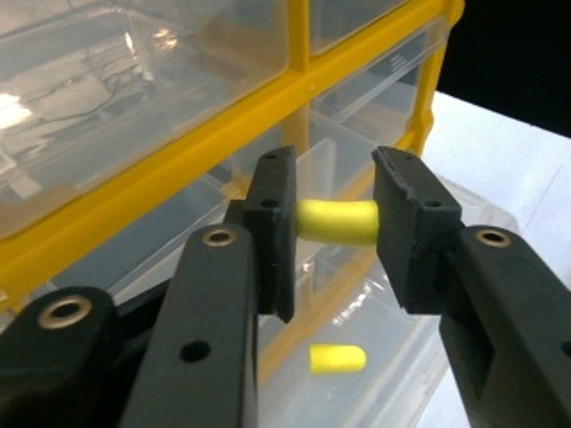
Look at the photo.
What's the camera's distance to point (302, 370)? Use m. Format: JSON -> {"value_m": 0.287}
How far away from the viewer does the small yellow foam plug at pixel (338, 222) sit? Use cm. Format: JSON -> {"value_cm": 9.9}
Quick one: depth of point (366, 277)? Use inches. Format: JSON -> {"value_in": 13.1}
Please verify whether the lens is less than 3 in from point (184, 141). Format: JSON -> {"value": false}
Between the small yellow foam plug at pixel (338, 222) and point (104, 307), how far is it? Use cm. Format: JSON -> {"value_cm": 5.7}
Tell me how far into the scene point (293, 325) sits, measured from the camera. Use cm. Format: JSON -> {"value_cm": 28.5}
